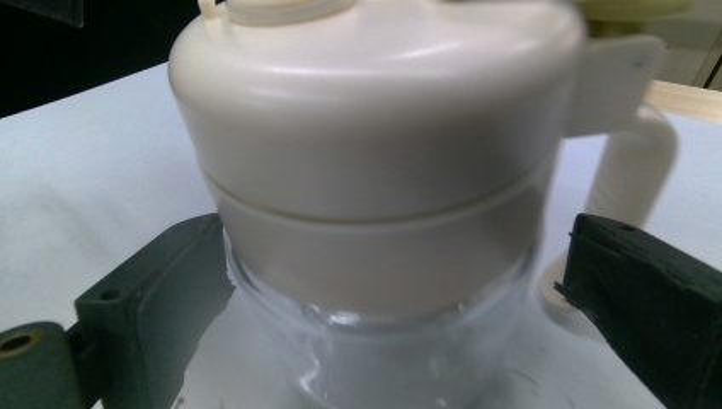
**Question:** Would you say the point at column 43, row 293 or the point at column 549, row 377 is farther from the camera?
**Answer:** the point at column 43, row 293

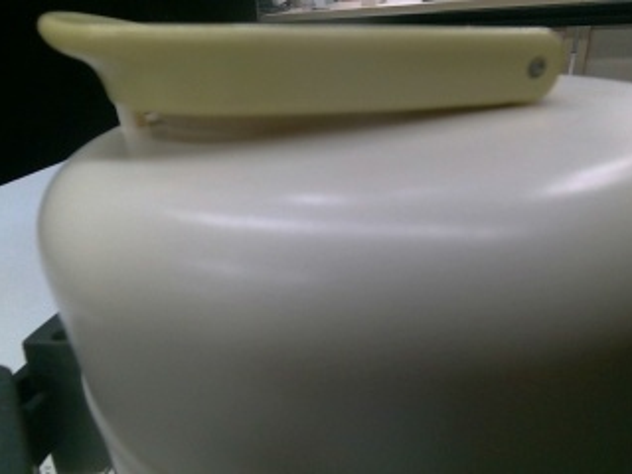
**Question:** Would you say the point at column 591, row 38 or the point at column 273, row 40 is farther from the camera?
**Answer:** the point at column 591, row 38

